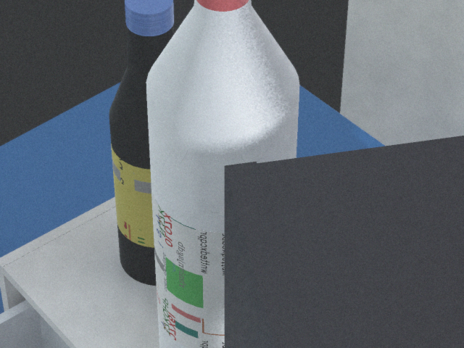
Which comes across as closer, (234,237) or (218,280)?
(234,237)

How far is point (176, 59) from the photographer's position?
0.769 m

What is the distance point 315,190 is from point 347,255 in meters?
0.034

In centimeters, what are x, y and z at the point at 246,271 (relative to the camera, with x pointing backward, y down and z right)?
(-49.2, 3.4, 0.5)

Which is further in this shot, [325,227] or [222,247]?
[222,247]

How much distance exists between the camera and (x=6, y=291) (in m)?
1.028

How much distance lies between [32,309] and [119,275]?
0.079 metres

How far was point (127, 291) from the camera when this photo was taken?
3.259 ft

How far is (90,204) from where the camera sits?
1.290 m

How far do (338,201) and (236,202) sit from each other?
36 millimetres

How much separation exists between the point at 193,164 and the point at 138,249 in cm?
20.2

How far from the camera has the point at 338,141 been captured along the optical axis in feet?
4.443

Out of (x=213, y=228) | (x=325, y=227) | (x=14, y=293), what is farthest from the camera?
(x=14, y=293)

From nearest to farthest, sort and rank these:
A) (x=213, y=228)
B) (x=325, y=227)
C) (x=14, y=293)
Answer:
(x=325, y=227), (x=213, y=228), (x=14, y=293)

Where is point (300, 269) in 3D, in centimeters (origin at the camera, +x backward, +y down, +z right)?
(-47.5, 3.2, 2.3)

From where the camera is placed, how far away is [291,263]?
0.477 metres

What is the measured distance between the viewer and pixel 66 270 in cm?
100.8

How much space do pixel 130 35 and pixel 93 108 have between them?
525 millimetres

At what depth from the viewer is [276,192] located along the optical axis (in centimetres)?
50.2

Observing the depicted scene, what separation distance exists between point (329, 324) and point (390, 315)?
0.068 feet

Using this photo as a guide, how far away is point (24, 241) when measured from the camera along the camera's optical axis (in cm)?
125.6

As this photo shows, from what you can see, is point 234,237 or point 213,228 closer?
point 234,237

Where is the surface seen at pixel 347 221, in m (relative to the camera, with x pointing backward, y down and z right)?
(-0.491, 0.017, 0.041)
